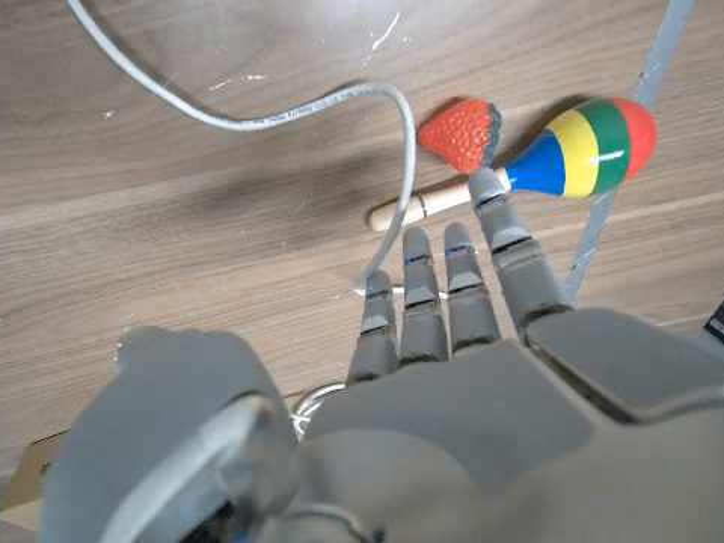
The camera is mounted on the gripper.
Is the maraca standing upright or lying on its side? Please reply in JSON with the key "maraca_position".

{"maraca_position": "lying on its side"}

At what distance from the camera does the maraca at (x=575, y=150) appear? Roughly is fine.

22 cm.

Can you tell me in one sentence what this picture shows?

A grey robotic hand reaches over a wood-grain surface where a striped maraca, a toy strawberry and a pale cable are lying.

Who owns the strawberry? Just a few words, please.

Can't tell from the photo.

Compute the depth of the surface at (x=519, y=104) in camera coordinates. Roughly is fine.

25 cm.

Let me know the depth of the toy fruit at (x=457, y=133). Roughly is fine.

22 cm.

